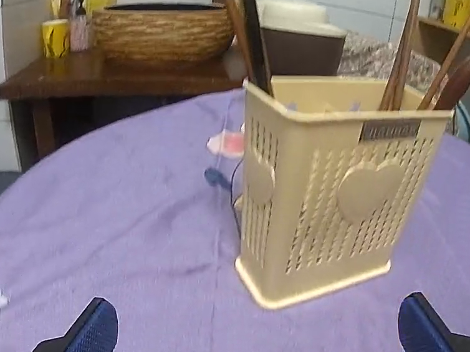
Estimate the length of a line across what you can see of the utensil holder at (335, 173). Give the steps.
True size: about 16.8 cm
Edges: (339, 289), (350, 78)
Size in the image = sqrt((350 - 339)^2 + (289 - 78)^2) = 211 px
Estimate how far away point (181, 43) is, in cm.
79.8
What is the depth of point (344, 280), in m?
0.304
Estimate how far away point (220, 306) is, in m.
0.275
